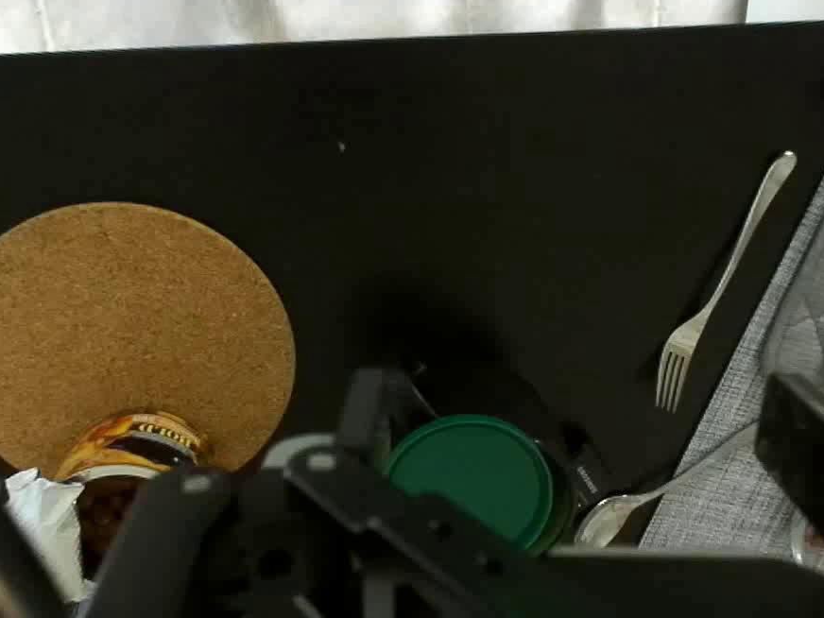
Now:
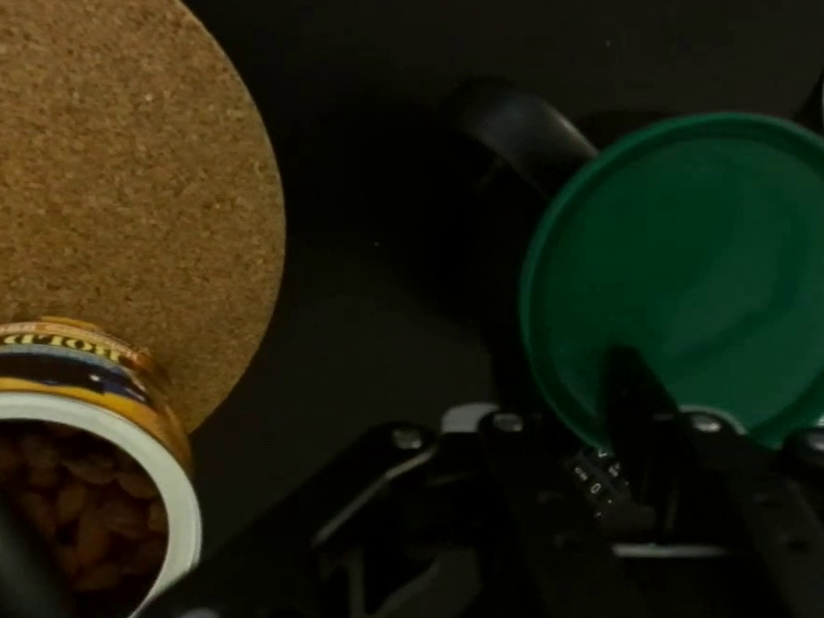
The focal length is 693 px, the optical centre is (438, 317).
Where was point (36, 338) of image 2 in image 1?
[153, 428]
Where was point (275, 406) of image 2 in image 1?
hidden
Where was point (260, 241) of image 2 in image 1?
[277, 389]
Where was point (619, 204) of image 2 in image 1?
[423, 448]
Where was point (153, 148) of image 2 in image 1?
[231, 338]
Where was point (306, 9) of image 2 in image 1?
[327, 276]
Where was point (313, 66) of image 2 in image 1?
[325, 304]
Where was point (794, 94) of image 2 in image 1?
[641, 349]
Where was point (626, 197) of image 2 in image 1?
[427, 446]
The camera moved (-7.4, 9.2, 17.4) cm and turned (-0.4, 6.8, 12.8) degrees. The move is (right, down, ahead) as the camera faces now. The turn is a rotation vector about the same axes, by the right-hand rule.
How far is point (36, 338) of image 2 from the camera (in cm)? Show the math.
Same point in image 1: (153, 428)
Lens distortion: small
Corrected for the turn = (153, 428) rotated by (0.4, -6.8, -12.8) degrees = (86, 502)
Parallax in y = 502 - 338 = 164 px
Pixels from centre = 502 - 317 = 185 px
Depth = (focal length * move down - pixels from centre * move ahead) / parallax = (693 * 9.2 - 185 * 17.4) / 164 = (6375.6 - 3219) / 164 = 3156.6 / 164 = 19.2 cm
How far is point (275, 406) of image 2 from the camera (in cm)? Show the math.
Same point in image 1: hidden, so can't triangulate
Depth by eye: about 25.8 cm
